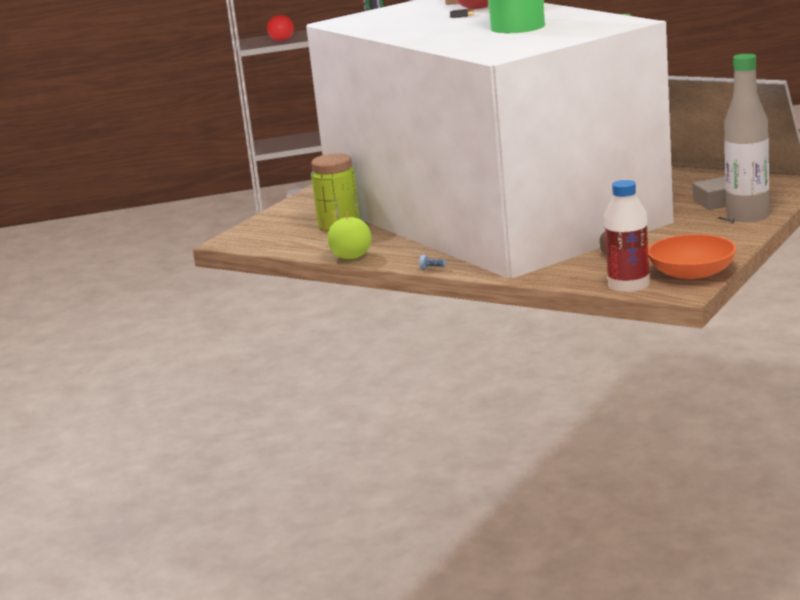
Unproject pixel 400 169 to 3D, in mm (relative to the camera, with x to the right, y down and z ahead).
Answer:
(1, -188, 2189)

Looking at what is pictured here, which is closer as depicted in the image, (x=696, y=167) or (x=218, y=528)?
(x=696, y=167)

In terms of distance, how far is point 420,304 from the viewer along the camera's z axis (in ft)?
12.18

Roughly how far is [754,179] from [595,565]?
0.76 meters

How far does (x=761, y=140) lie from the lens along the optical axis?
2103mm

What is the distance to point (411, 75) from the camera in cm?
209.3

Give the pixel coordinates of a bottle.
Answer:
(626,239)

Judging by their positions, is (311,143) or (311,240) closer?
(311,240)

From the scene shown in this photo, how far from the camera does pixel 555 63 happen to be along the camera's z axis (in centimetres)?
198.1

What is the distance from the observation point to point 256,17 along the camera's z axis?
4591mm

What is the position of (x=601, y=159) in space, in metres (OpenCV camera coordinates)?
(0.274, -0.191, 2.067)

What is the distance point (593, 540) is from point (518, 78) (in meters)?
0.97

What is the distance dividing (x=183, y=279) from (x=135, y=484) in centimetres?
115.7

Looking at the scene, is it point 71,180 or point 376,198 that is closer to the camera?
point 376,198

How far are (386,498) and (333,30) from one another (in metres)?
0.96

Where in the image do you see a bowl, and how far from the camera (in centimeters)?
(692, 255), 202.0 centimeters

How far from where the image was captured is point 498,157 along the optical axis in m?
1.98

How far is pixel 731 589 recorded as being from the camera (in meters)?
2.43

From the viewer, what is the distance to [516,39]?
2.06 m
